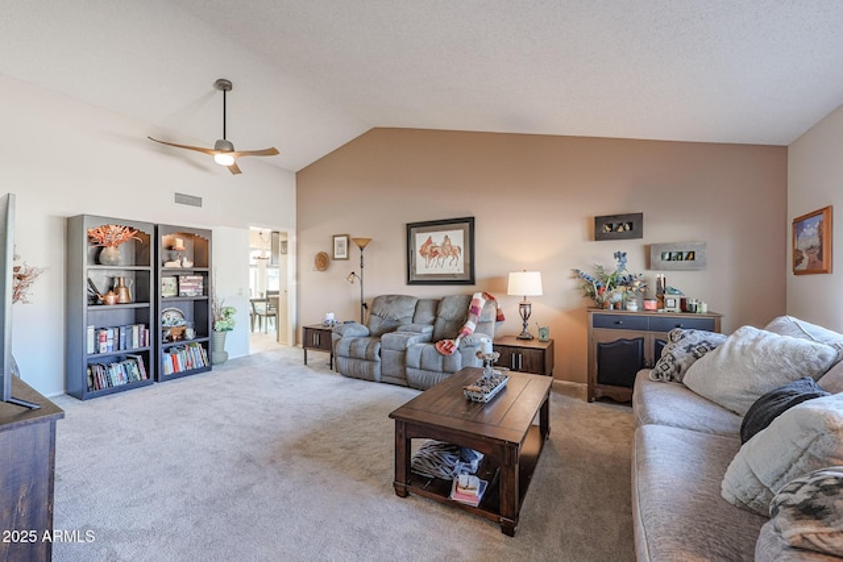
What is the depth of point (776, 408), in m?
1.447
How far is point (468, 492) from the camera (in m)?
1.800
